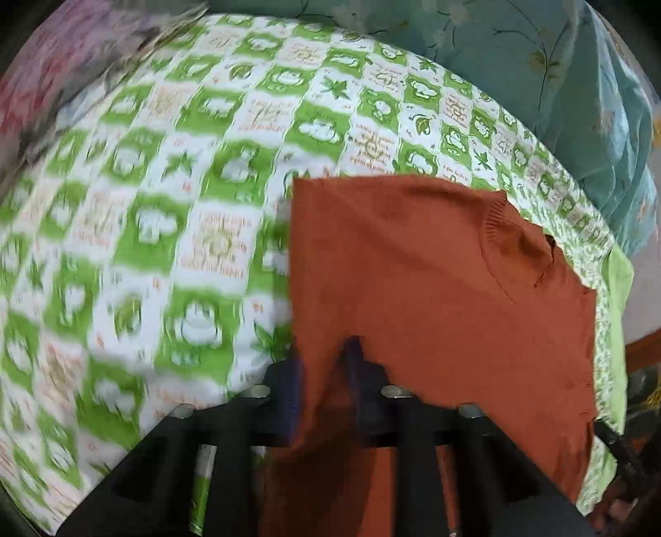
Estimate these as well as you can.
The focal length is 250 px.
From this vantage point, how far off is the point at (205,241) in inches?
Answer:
5.0
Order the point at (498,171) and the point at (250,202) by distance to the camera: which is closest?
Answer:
point at (250,202)
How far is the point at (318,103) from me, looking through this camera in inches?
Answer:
6.4
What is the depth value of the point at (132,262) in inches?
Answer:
4.3
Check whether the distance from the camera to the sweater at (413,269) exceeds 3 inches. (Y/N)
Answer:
Y
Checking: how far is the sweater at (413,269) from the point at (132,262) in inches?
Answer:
6.5
